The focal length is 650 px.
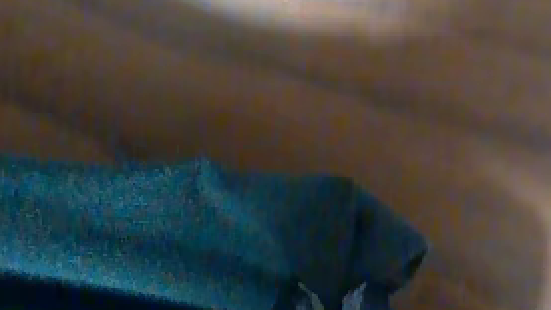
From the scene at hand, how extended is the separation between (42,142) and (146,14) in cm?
3.5

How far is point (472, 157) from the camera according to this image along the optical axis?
0.123m

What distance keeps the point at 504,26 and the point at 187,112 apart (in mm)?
63

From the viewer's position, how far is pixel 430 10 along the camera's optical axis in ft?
0.382

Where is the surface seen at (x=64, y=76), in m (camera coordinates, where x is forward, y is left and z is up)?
(0.132, 0.042, 0.016)

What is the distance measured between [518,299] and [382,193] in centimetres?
3.5

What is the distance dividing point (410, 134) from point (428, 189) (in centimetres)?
1.2

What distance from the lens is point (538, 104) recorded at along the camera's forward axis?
0.387 feet

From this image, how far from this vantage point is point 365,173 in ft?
0.417

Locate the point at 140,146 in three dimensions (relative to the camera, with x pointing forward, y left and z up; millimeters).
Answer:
(133, 27, 2)

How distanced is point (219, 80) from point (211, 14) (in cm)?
1.3

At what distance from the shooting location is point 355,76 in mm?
122

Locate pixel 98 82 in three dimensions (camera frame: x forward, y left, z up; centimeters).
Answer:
(13.1, 3.5, 1.5)

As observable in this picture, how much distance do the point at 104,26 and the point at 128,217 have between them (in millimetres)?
38

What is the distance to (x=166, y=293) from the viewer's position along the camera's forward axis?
5.34 inches

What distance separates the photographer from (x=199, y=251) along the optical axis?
132 millimetres

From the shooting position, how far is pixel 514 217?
0.410 feet

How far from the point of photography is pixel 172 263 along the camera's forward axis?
0.438 feet
